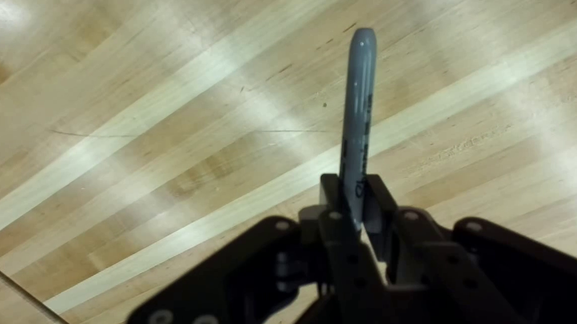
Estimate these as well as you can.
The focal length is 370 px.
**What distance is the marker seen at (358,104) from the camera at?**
The marker seen at (358,104) sits about 14.9 centimetres away.

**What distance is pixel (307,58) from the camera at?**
Pixel (307,58) sits about 28.6 centimetres away.

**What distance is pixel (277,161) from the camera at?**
Pixel (277,161) sits about 33.2 centimetres away.

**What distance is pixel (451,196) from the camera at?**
Pixel (451,196) sits about 34.0 centimetres away.

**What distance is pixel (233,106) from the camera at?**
Pixel (233,106) sits about 30.9 centimetres away.

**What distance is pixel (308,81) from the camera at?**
Pixel (308,81) sits about 29.4 centimetres away.

